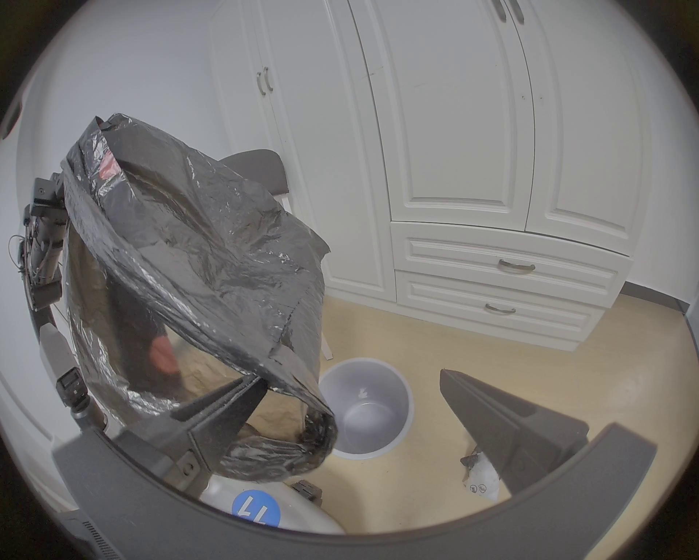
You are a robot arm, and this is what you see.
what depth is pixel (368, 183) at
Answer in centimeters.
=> Approx. 55.5 cm.
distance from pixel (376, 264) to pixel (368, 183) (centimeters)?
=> Approx. 30.7 cm.
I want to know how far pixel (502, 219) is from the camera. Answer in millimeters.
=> Approx. 404 mm.
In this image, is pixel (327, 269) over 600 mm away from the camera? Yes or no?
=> Yes.
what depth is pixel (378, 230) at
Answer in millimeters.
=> Approx. 639 mm.
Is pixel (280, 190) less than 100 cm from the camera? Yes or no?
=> Yes.
